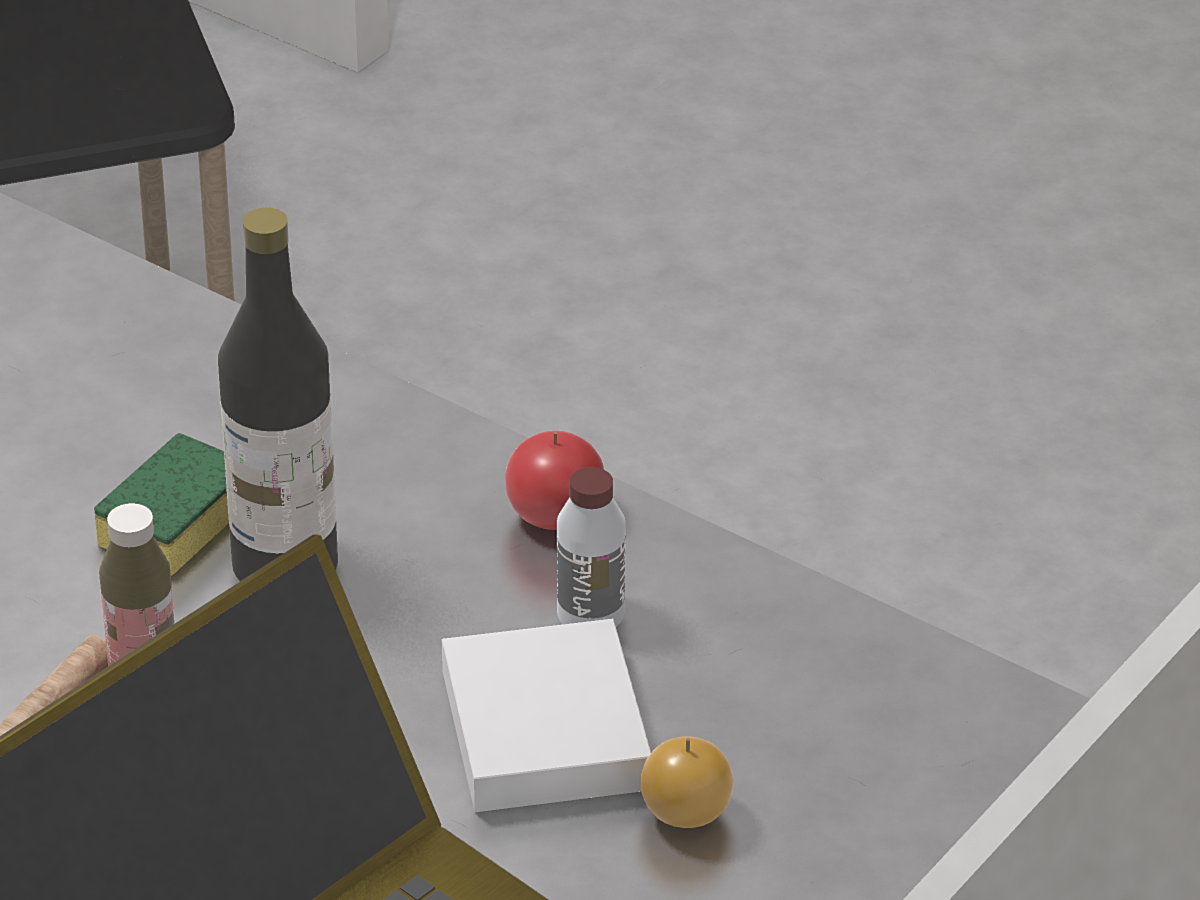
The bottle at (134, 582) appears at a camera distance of 8.8 feet.
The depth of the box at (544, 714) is 8.9 feet.
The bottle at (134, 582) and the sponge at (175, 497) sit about 0.6 feet from each other.
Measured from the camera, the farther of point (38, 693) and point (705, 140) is point (705, 140).
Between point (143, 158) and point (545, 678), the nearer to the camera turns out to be point (545, 678).
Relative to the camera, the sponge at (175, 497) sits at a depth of 9.5 feet.
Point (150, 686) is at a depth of 8.2 feet.
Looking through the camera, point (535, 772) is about 8.8 feet away.
